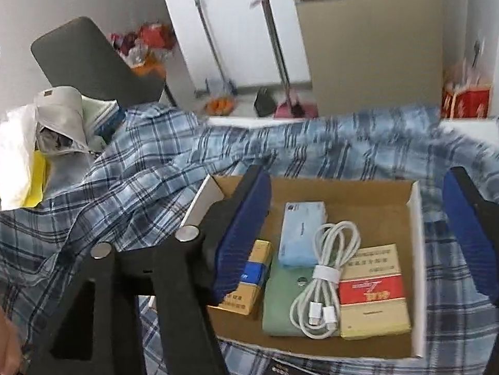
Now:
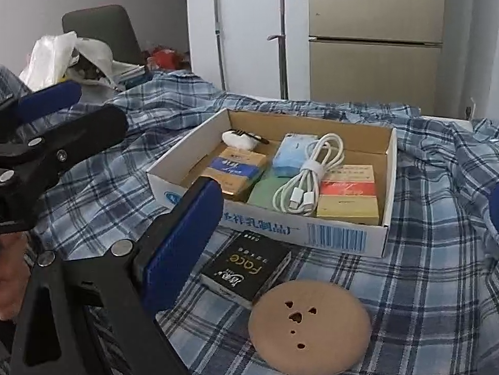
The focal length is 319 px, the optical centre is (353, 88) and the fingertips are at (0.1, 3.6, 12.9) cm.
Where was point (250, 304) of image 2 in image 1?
out of view
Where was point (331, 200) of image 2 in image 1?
[355, 312]
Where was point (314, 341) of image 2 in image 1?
out of view
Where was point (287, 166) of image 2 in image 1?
[296, 263]
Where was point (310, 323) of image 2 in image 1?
out of view
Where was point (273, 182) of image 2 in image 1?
[284, 278]
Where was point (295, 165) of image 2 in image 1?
[306, 263]
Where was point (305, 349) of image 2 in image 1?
out of view
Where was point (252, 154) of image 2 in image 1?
[254, 245]
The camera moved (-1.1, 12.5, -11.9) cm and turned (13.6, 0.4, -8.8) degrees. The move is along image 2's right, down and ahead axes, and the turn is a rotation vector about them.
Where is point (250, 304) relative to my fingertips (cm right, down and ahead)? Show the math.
Same point in image 1: out of view, so can't triangulate
Depth by eye: about 18.0 cm
Right of the camera: about -7.3 cm
Down from the camera: about 15.4 cm
From the fingertips = (right, down, depth) - fingertips = (-7.3, 15.4, 18.0) - (0.1, 3.6, 12.9) = (-7.4, 11.8, 5.1) cm
Between the fingers? no
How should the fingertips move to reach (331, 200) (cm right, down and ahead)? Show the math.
Same point in image 1: (355, 312)
Lens distortion: too large to triangulate
Depth by eye: about 28.8 cm
Right of the camera: about -2.1 cm
Down from the camera: about 10.6 cm
From the fingertips = (right, down, depth) - fingertips = (-2.1, 10.6, 28.8) - (0.1, 3.6, 12.9) = (-2.2, 7.0, 15.9) cm
Between the fingers? no
